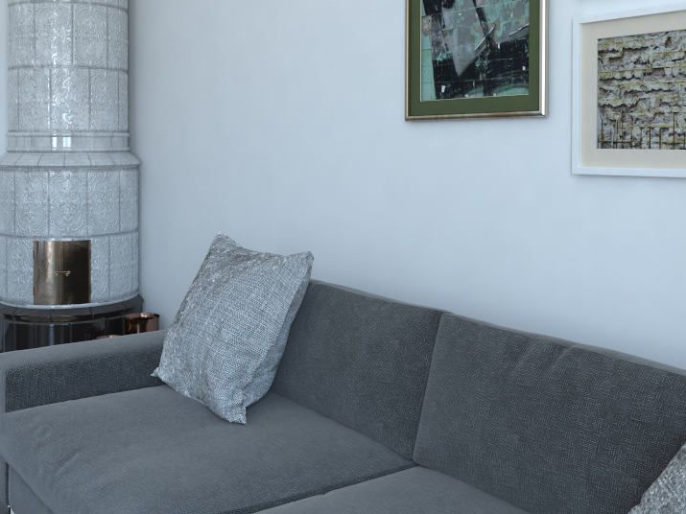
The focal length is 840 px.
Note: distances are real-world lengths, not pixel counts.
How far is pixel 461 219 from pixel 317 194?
0.74 metres

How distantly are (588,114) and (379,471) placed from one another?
3.39 ft

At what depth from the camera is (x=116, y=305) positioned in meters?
4.21

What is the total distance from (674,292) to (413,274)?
0.91m

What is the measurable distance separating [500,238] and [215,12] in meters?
1.88

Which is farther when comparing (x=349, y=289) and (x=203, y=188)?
(x=203, y=188)

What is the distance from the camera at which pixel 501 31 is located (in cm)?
237

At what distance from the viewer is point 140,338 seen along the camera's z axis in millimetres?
2848

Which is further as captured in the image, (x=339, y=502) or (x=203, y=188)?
(x=203, y=188)

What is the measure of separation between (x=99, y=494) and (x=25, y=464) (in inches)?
15.6

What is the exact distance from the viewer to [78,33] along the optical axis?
396 centimetres

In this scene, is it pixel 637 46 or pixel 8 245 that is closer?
pixel 637 46

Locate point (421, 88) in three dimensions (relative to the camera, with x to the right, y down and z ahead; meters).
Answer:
(0.25, -0.53, 2.65)

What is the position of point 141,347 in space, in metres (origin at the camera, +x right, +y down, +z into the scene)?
(-0.65, 0.29, 2.76)

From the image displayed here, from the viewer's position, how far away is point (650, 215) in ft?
6.80

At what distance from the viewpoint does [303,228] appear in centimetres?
324

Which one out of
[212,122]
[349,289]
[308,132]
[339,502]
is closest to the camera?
[339,502]

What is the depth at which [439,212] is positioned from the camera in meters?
2.64

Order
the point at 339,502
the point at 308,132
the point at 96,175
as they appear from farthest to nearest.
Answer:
1. the point at 96,175
2. the point at 308,132
3. the point at 339,502

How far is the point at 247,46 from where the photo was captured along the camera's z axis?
11.4ft

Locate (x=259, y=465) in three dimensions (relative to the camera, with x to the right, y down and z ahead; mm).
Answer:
(-198, 487, 2061)

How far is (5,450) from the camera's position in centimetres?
238

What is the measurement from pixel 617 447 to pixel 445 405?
480mm
